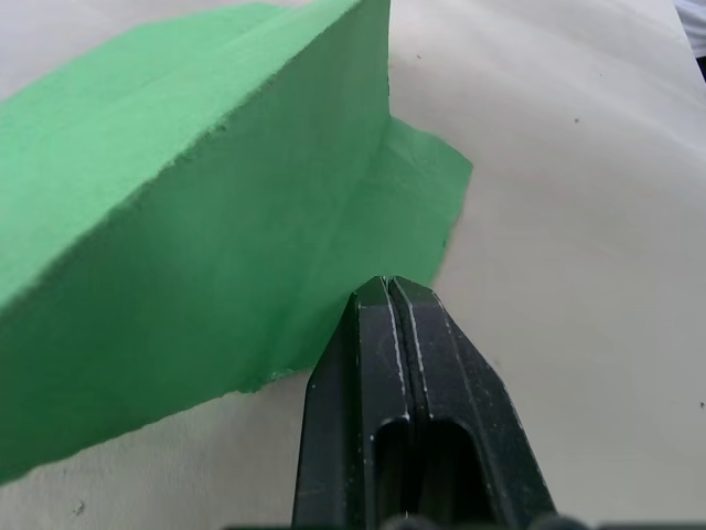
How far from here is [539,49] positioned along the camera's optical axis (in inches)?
8.85

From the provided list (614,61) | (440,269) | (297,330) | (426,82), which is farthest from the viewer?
(614,61)

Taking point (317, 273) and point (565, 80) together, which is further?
point (565, 80)

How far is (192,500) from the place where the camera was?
3.16 inches

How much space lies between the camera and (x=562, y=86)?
0.207 meters

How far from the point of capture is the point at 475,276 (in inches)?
4.78

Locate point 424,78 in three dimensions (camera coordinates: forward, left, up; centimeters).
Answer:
(17.7, -2.9, 7.6)

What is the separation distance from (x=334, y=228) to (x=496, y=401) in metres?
0.059

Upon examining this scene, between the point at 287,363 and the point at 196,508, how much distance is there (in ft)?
0.101

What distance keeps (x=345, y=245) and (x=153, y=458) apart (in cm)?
6.0

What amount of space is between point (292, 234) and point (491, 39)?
0.182 m

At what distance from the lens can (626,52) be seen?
252mm

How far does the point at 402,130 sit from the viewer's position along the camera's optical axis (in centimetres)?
14.0

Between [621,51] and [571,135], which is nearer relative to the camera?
[571,135]

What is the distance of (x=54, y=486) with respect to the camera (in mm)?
76

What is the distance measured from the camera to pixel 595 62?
0.233 metres

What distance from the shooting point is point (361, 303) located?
7.3cm

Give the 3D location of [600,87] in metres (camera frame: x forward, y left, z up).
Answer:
(0.217, -0.125, 0.089)

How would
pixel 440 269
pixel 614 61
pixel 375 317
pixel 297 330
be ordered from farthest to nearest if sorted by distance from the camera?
pixel 614 61 > pixel 440 269 > pixel 297 330 > pixel 375 317

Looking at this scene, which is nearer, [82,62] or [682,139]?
[82,62]

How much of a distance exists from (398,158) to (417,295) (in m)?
0.067

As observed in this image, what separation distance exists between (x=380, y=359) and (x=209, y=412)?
0.042 meters

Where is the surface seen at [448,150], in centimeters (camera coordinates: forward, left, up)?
(14.7, -3.2, 3.8)
